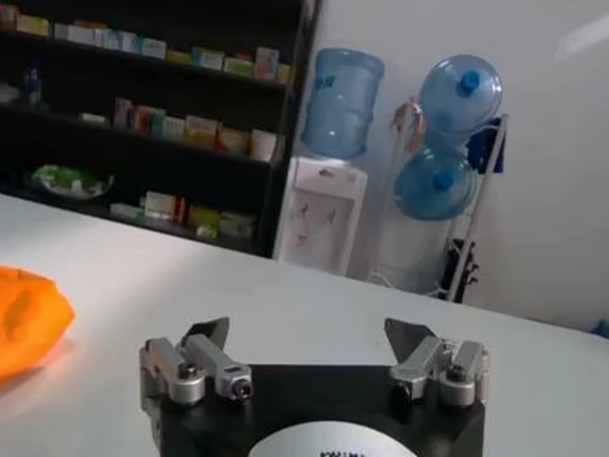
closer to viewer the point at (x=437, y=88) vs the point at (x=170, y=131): The point at (x=437, y=88)
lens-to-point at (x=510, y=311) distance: 1.99 m
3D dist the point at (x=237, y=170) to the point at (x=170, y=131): 0.35 m
